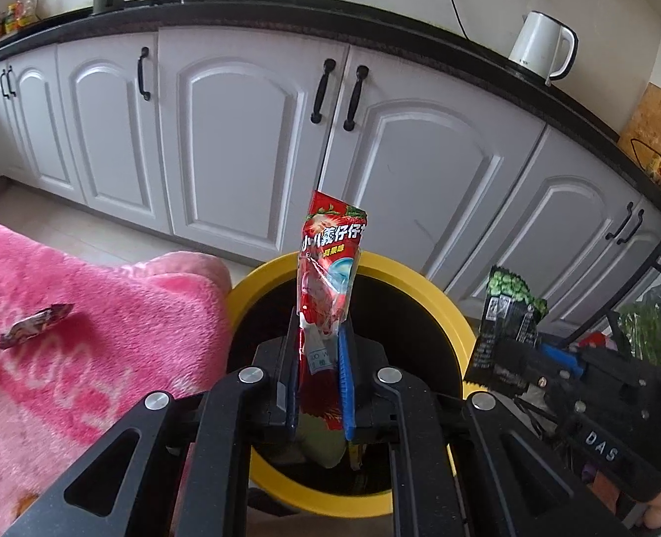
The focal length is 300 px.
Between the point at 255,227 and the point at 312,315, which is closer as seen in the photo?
the point at 312,315

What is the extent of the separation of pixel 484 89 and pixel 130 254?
1057 millimetres

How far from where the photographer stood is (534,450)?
0.166 feet

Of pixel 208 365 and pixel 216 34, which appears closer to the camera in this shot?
pixel 208 365

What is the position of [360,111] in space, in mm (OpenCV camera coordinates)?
(56, -277, 487)

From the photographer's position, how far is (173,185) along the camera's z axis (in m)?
0.683

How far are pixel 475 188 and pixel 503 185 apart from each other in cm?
6.3

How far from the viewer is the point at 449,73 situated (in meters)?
0.402

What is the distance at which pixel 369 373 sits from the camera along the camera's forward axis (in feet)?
0.281

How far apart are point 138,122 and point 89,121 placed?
7.95 inches

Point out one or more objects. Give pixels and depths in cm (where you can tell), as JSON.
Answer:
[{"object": "red wrapper", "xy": [329, 267], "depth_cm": 12.1}, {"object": "yellow bin", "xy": [458, 322], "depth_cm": 31.1}, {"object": "pink blanket", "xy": [119, 327], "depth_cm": 17.5}, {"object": "small wrapper", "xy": [35, 325]}]

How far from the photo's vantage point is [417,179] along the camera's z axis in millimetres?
568

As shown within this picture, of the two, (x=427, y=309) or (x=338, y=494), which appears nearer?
(x=338, y=494)

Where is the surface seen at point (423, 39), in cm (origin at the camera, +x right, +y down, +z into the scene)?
(15.1, -35.1, 35.9)

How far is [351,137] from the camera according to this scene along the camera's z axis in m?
0.530

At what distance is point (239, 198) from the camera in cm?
68.1

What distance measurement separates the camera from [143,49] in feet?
1.359

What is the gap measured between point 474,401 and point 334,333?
53mm
